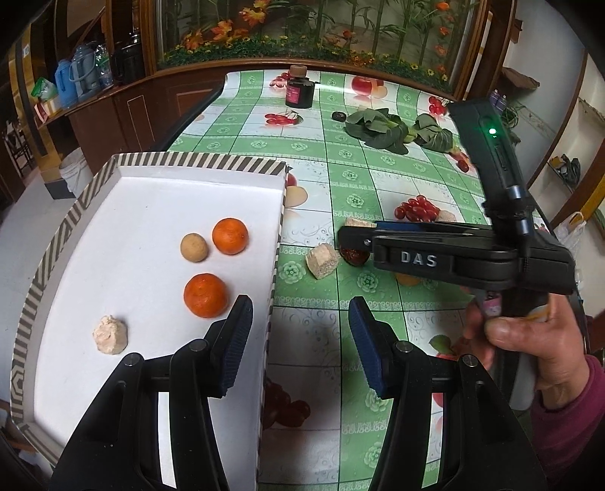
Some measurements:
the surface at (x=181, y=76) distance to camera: 875 mm
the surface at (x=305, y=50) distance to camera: 906 mm
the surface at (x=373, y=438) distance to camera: 121 mm
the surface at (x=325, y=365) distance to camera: 155 mm
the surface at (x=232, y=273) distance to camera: 188 mm
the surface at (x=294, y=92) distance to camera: 394 mm
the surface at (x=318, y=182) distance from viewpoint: 274 mm
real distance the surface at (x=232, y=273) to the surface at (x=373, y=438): 175 mm
